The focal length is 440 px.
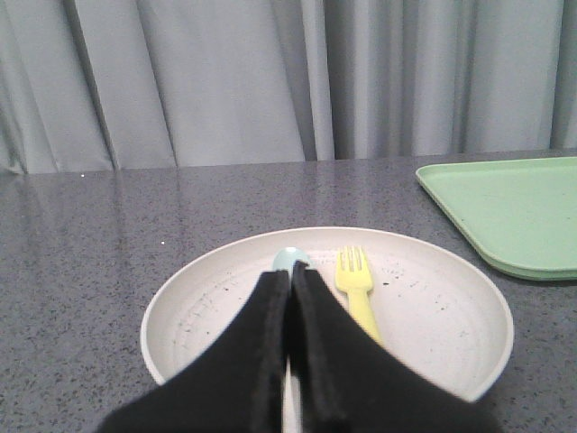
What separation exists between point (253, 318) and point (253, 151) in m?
0.578

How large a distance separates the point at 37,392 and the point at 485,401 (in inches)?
8.95

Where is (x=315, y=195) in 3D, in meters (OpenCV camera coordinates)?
(0.030, -0.001, 0.514)

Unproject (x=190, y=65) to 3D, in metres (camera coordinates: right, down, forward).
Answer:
(-0.137, -0.182, 0.617)

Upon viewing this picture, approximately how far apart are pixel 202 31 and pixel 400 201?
352mm

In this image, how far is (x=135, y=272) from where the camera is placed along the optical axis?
1.175 ft

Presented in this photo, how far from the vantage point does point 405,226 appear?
0.411m

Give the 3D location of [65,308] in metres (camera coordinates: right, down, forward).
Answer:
(-0.158, 0.079, 0.315)

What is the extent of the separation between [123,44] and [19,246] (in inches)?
12.16

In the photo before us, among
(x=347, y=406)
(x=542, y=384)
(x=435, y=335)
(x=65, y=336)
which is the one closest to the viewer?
(x=347, y=406)

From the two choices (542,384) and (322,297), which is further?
(542,384)

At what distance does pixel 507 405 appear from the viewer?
0.680 ft

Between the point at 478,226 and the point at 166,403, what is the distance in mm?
381

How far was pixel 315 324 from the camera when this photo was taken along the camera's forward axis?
8.8cm

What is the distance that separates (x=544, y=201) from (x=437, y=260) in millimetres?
208

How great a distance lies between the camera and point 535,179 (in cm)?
50.0

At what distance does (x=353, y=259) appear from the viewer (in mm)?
327

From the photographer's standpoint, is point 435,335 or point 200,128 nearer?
point 435,335

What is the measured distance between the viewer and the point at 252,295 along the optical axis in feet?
0.339

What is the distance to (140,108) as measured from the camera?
634 mm

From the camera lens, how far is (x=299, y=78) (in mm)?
629

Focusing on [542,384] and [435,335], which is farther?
[435,335]

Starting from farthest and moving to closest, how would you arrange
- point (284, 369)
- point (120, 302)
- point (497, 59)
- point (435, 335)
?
1. point (497, 59)
2. point (120, 302)
3. point (435, 335)
4. point (284, 369)
